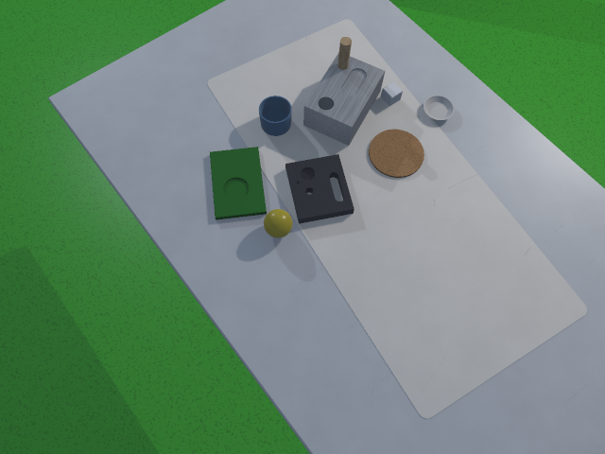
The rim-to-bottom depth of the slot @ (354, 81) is 0.3 cm.
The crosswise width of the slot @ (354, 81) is 2.7 cm.
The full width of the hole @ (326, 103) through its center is 2.5 cm.
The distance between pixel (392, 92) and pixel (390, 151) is 10.5 cm.
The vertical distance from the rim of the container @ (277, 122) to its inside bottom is 3.3 cm.
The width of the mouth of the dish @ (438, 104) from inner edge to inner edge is 4.7 cm.
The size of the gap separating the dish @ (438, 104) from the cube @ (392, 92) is 3.9 cm.
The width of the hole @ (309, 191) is 1.2 cm.
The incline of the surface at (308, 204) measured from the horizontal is 0°.
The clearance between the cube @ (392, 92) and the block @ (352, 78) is 0.5 cm.
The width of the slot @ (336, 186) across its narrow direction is 1.5 cm.
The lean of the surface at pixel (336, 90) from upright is 89°.
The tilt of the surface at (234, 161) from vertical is 90°.
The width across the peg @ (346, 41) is 1.8 cm.
